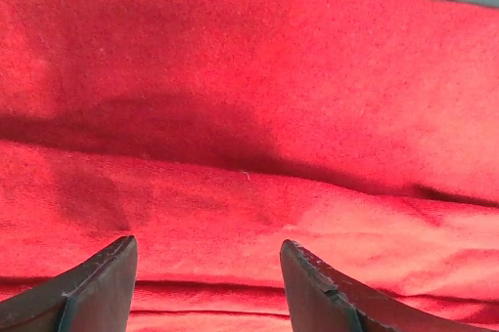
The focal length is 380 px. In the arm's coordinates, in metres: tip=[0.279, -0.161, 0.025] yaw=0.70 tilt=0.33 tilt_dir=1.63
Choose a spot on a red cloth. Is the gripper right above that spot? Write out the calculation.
Red cloth: pixel (215, 116)
Going straight down, the gripper lands at: (203, 228)
Error right in the image ~ 0.004 m
Error up in the image ~ 0.049 m
Image right, in the arm's axes = (cos(yaw), sin(yaw)) = (cos(0.70), sin(0.70)) = (0.765, 0.644)
Image up, in the arm's axes = (-sin(yaw), cos(yaw)) = (-0.644, 0.765)
Move = error right * image right + error up * image up = 0.004 * (0.765, 0.644) + 0.049 * (-0.644, 0.765) = (-0.028, 0.040) m
New position = tip + move = (0.279, -0.161) + (-0.028, 0.040) = (0.251, -0.121) m
Length of the move = sqrt((-0.028)**2 + 0.040**2) = 0.049 m
Lined up (within 0.02 m)? 0.049 >= 0.02, so no
